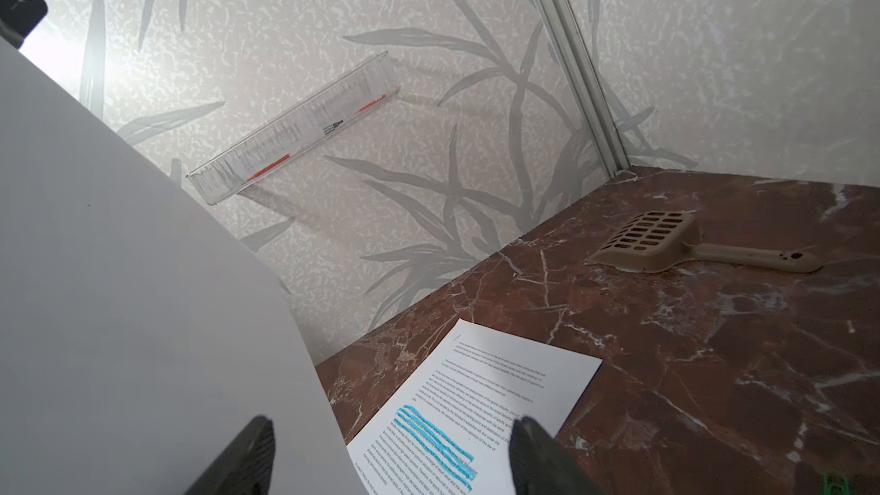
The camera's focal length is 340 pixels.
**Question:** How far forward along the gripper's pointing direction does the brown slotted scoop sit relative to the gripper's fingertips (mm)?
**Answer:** Around 289 mm forward.

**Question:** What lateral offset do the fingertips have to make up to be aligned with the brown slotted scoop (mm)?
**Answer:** Looks like 307 mm right.

